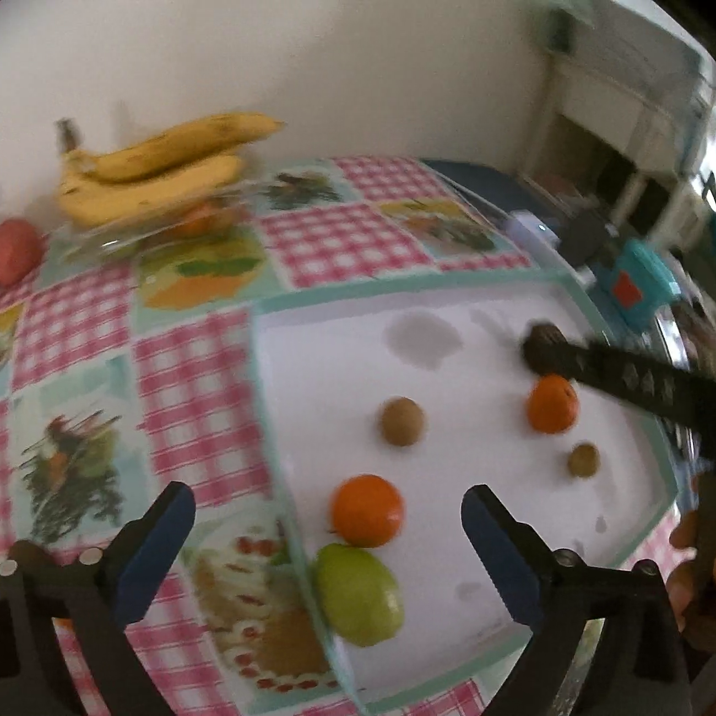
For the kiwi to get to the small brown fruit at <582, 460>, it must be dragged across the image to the right.
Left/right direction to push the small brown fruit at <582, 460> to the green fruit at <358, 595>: left.
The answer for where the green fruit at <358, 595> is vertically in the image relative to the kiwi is down.
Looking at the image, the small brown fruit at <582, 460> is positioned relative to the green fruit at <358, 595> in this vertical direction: up.
